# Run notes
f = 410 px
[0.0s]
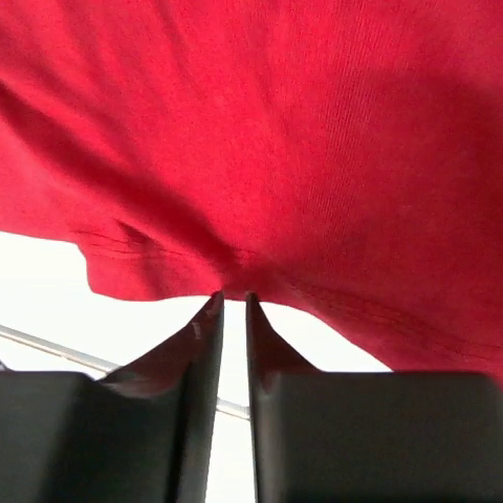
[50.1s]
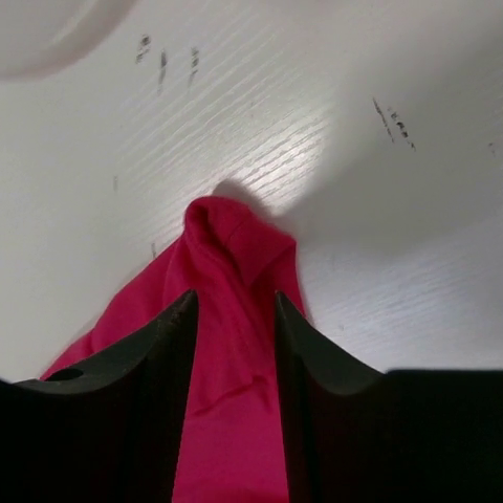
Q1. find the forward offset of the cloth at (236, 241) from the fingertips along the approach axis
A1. About 0.028 metres.

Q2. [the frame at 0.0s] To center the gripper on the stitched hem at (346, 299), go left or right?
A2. Right!

